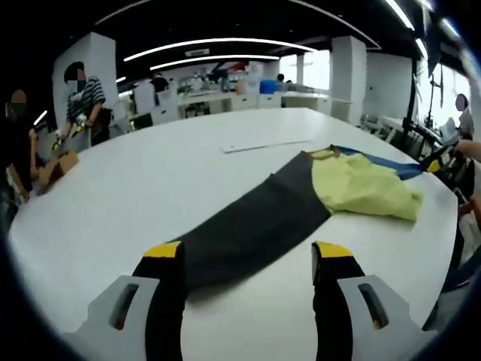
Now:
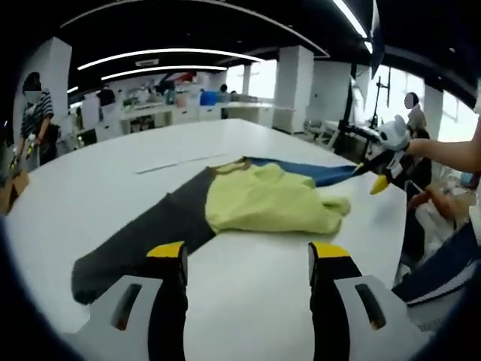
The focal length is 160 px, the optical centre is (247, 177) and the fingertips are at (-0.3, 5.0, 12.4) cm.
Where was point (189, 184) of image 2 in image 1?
[290, 166]
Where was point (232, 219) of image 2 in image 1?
[346, 201]
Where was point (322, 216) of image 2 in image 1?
[411, 205]
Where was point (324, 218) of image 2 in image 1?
[412, 207]
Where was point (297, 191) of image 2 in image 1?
[392, 180]
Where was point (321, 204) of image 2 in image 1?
[410, 194]
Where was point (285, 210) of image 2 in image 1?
[387, 196]
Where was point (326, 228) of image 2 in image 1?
[412, 216]
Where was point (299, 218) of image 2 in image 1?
[396, 204]
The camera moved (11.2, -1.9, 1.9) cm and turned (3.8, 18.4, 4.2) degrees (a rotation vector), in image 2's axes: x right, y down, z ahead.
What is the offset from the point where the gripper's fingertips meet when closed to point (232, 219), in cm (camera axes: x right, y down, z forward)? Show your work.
Match in image 1: (346, 201)
Lens distortion: too large to triangulate
Depth: about 24.7 cm
Right of the camera: about -2.3 cm
Down from the camera: about 6.7 cm
Offset = (right, down, depth) - fingertips = (-2.3, 6.7, 24.7) - (-0.3, 5.0, 12.4) = (-2.0, 1.7, 12.3) cm
Between the fingers? no
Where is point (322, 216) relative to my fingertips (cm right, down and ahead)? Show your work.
Match in image 1: (411, 205)
Lens distortion: large, but it has little effect on this depth
With the camera's turn undone = (411, 205) rotated by (-3.8, -18.4, -4.2) degrees = (332, 201)
Disparity in y = 201 - 216 = -15 px
Pixels from centre = 201 - 177 = 24 px
Depth = (focal length * move down - pixels from centre * move ahead) / disparity = (160 * (-1.9) - 24 * 1.9) / (-15) = (-304 - 45.6) / (-15) = -349.6 / (-15) = 23.3 cm
Right of the camera: about 12.2 cm
Down from the camera: about 6.4 cm
Offset = (right, down, depth) - fingertips = (12.2, 6.4, 23.3) - (-0.3, 5.0, 12.4) = (12.5, 1.4, 10.9) cm
Between the fingers? no
